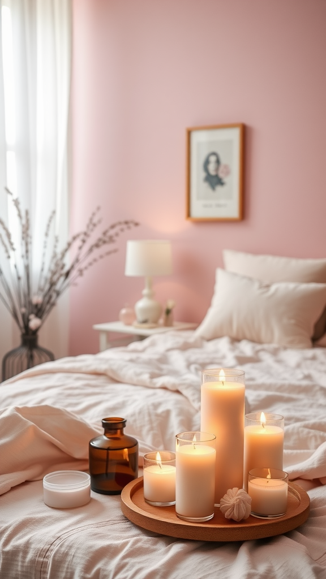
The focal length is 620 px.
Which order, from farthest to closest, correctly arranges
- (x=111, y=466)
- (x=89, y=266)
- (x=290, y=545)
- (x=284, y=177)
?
1. (x=89, y=266)
2. (x=284, y=177)
3. (x=111, y=466)
4. (x=290, y=545)

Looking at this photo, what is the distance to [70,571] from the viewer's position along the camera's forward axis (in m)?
1.09

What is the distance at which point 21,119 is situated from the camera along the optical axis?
4.02m

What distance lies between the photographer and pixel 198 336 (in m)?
3.19

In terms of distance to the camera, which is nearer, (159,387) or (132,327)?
(159,387)

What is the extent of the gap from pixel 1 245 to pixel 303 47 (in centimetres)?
213

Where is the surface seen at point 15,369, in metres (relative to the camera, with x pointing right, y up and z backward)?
(-0.94, -0.51, -3.97)

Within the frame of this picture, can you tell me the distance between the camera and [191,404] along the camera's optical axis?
187cm

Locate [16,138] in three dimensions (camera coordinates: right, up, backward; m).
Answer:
(-0.95, 0.98, -4.02)

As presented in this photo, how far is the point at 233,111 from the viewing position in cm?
373

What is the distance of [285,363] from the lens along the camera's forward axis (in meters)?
2.61

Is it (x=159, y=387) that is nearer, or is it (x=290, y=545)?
(x=290, y=545)

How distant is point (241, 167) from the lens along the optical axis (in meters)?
3.69

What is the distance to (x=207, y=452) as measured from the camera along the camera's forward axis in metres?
1.10

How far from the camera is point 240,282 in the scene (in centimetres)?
324

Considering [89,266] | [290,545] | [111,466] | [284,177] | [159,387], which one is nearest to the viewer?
[290,545]

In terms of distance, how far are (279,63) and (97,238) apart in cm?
169

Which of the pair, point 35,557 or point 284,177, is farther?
point 284,177

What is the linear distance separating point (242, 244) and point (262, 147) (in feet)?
1.91

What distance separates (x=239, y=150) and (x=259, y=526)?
2917 millimetres

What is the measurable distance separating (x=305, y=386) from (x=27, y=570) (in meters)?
1.19

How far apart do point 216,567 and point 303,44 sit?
3112mm

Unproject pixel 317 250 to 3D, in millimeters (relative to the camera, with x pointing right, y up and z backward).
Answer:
(868, 217, -3482)
